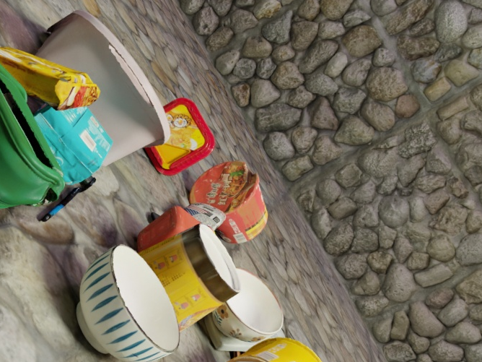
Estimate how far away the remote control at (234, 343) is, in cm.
99.3
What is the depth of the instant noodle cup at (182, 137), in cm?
120.1
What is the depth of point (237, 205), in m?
1.219
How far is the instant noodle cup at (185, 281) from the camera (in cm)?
77.3
